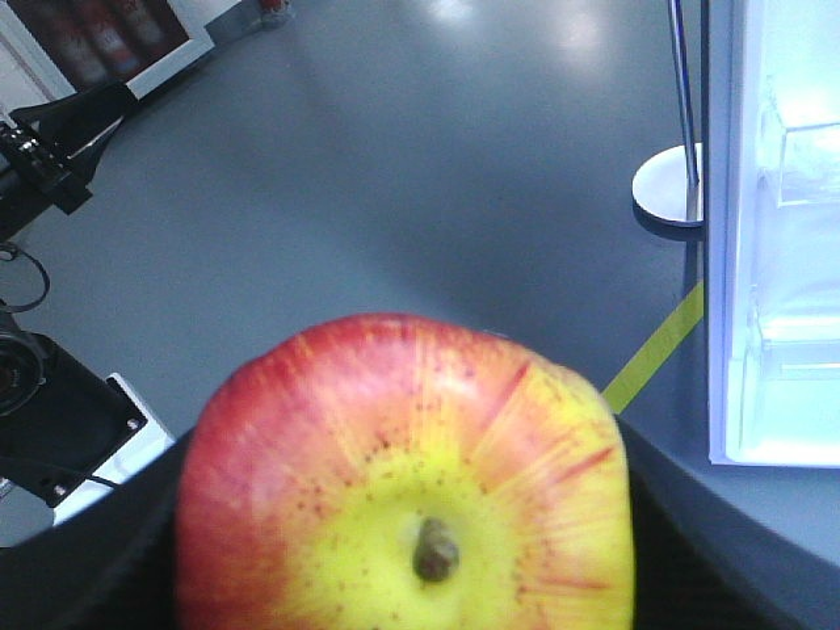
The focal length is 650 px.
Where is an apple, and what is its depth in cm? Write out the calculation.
Location: (398, 471)
Endpoints: (183, 471), (626, 471)
Apparent size = 626 - 183 = 443 px
True size ≈ 5.9 cm
Depth = focal length · true size / apparent size = 650 · 5.9 / 443 = 8.7 cm
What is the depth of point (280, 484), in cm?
8.0
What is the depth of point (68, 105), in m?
0.435
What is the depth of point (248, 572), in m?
0.078
